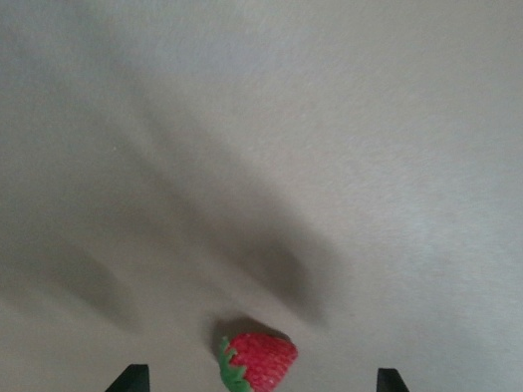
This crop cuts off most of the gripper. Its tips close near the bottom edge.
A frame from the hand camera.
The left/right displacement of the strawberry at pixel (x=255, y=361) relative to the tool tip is 0.4 cm to the left.
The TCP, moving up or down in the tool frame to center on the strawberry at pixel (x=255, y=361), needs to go 1.0 cm up.
